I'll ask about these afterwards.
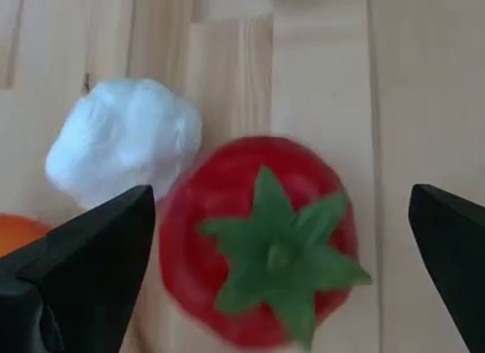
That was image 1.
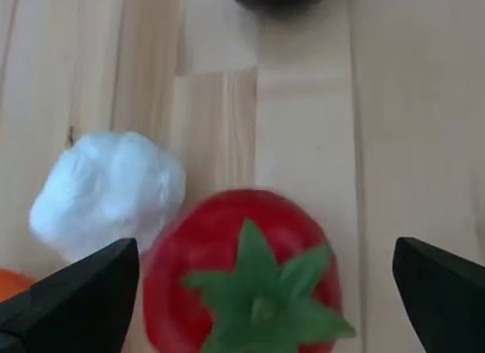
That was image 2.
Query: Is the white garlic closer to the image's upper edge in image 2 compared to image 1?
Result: no
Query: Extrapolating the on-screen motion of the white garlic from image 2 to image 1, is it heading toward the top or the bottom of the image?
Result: the top
